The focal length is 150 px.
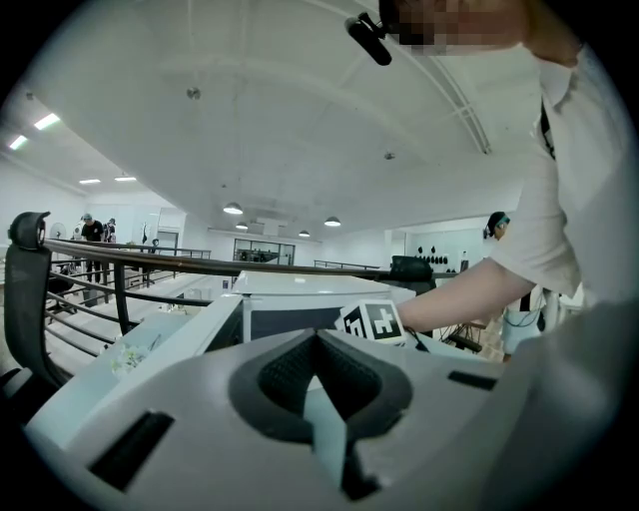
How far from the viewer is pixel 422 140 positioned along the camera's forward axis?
7.402 ft

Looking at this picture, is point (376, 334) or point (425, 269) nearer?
point (376, 334)

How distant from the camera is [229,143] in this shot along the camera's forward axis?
255.7cm

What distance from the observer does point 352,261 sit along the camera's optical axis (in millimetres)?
5832

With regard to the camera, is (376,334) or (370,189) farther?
(370,189)

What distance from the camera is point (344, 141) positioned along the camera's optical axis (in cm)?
272.3

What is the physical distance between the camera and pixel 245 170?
359.0 centimetres

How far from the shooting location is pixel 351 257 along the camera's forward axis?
5901 millimetres

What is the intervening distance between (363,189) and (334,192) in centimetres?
95.6

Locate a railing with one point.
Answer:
(150,258)

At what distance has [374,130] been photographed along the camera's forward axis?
2.316 meters

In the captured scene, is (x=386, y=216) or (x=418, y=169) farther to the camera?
(x=386, y=216)

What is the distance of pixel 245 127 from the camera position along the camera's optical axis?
7.342 feet

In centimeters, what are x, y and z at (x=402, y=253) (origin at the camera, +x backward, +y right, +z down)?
(-492.4, 295.2, -7.7)

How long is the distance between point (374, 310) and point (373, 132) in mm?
3447

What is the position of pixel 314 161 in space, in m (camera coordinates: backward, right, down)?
(-3.419, -0.132, -2.364)

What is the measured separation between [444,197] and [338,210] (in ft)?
12.733

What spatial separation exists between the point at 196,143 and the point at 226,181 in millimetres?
1657
